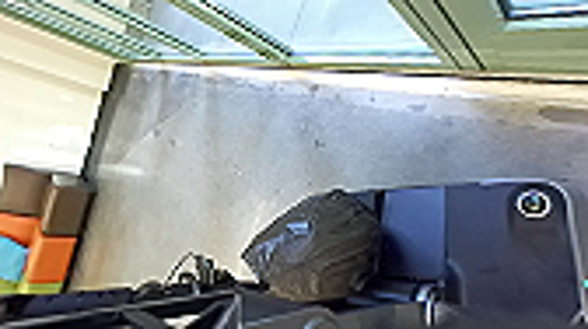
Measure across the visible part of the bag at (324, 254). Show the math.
Actual size ≈ 24.3 cm
Edge pixels: (284, 214), (358, 288)
Size in the image = sqrt((358 - 284)^2 + (288 - 214)^2) = 105 px
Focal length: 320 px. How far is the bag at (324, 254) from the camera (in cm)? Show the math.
Depth = focal length * actual size / size in the image = 320 * 24.3 / 105 = 74.1 cm
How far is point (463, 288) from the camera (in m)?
0.694
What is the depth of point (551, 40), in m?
0.712
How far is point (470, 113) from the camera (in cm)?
100.1
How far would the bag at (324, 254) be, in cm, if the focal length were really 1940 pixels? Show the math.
Depth = focal length * actual size / size in the image = 1940 * 24.3 / 105 = 449.0 cm
